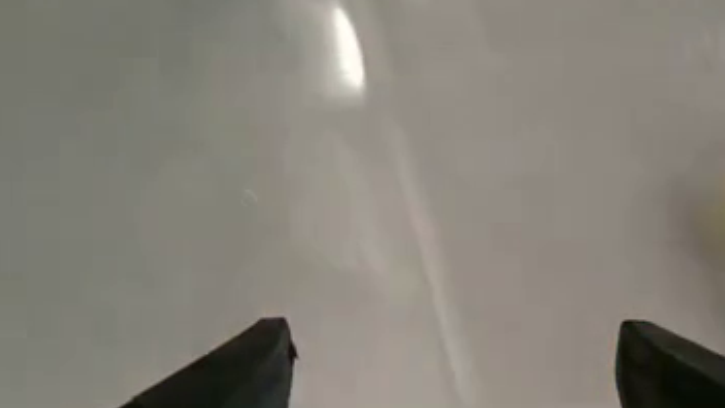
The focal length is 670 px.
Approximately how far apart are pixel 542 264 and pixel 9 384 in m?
0.23

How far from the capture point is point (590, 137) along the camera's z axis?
0.35 meters

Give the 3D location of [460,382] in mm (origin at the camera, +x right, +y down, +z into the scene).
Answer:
(40, 73, 268)

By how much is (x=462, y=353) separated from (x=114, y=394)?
0.465 ft

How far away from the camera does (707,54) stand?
38.6 cm

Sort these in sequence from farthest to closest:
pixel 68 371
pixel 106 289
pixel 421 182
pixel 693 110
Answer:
pixel 693 110 → pixel 421 182 → pixel 106 289 → pixel 68 371

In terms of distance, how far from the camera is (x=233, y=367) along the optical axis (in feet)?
0.28

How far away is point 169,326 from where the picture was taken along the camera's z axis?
11.12 inches

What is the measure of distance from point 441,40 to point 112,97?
0.18 metres

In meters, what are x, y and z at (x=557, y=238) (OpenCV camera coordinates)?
(0.092, 0.016, 0.309)

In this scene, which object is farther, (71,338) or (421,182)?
(421,182)

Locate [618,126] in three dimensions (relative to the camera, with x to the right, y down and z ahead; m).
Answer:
(0.136, -0.041, 0.351)

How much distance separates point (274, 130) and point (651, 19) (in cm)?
24.0

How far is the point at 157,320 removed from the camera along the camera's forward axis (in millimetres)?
284

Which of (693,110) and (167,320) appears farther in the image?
(693,110)

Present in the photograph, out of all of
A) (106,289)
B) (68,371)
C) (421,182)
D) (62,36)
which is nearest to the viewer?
(68,371)

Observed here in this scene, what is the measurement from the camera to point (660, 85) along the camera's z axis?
0.37 metres

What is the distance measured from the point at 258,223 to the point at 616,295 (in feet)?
0.55

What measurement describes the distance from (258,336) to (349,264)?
20.2cm

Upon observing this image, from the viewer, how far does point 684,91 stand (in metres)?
0.37

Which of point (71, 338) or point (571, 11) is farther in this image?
point (571, 11)

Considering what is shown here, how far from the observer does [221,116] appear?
353 mm

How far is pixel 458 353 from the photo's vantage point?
275mm
